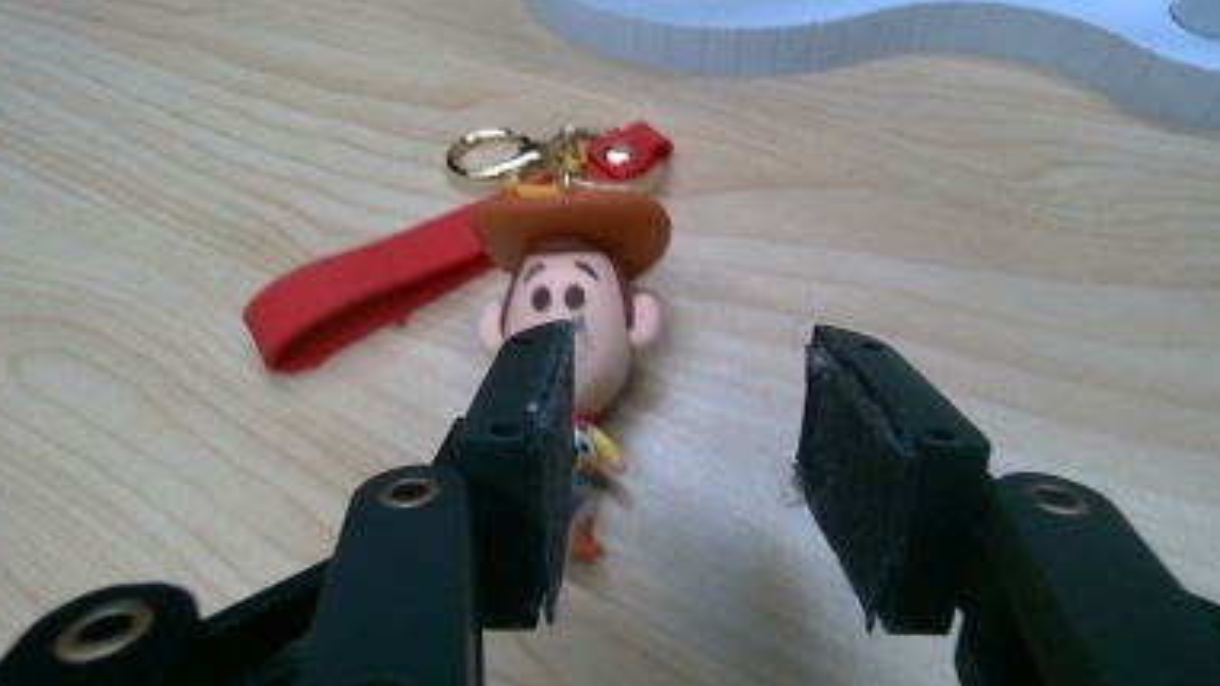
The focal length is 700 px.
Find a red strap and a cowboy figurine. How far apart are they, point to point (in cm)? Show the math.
Red strap: pixel (356, 291), depth ≈ 15.2 cm
Cowboy figurine: pixel (576, 240), depth ≈ 13.7 cm
Difference across the image ≈ 5.0 cm
Depth difference = 15.2 − 13.7 = 1.5 cm
Distance = √(difference across the image² + depth difference²) = √(5.0² + 1.5²) = 5.2 cm
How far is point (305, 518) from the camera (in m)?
0.14
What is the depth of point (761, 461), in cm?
13.4
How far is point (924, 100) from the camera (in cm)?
18.9
